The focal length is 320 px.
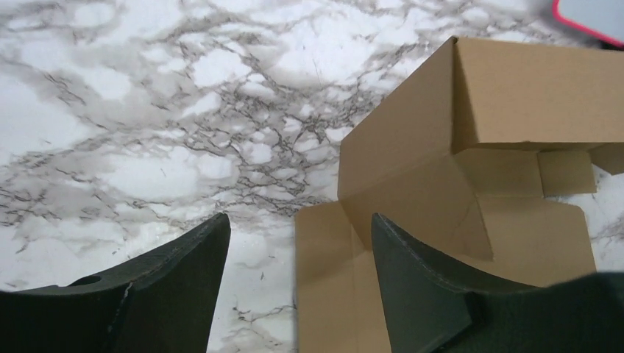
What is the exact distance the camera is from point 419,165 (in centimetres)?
18.9

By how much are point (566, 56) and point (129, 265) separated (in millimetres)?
243

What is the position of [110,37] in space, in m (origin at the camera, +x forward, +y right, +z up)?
(0.303, -0.196, 0.137)

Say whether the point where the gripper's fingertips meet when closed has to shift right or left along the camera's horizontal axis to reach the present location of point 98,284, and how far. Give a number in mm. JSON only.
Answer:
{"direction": "left", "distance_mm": 40}

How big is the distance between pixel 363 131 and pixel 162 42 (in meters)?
0.218

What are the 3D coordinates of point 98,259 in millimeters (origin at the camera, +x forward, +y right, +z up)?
(264, -182, -67)

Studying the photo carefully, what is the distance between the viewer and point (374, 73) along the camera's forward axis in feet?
1.201

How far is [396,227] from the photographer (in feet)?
0.408

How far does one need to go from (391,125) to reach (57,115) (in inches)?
11.33

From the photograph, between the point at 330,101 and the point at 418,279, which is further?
the point at 330,101

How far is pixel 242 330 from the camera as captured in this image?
0.917ft

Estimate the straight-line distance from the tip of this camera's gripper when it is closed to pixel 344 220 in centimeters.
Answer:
17.6

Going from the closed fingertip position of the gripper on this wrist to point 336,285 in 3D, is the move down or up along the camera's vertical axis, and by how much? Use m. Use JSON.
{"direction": "down", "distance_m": 0.082}

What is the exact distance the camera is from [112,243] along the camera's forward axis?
26.9 cm

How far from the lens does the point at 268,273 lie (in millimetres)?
295

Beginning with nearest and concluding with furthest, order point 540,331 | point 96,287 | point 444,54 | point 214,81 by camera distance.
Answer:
point 540,331
point 96,287
point 444,54
point 214,81

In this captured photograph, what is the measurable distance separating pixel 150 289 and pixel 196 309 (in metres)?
0.034

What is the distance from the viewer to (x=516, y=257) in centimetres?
36.0

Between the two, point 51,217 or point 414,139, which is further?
point 51,217

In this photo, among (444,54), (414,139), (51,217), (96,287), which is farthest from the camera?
(51,217)

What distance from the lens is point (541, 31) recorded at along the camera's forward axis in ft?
1.464

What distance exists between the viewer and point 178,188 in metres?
0.291

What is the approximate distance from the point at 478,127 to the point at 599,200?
0.388m

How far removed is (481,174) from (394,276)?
316 mm

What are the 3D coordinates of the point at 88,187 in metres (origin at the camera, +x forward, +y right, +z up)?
(0.273, -0.196, -0.006)

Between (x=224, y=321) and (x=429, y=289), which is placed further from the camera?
(x=224, y=321)

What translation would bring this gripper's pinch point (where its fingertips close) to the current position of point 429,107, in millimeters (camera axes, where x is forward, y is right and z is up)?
(36, 74, 61)
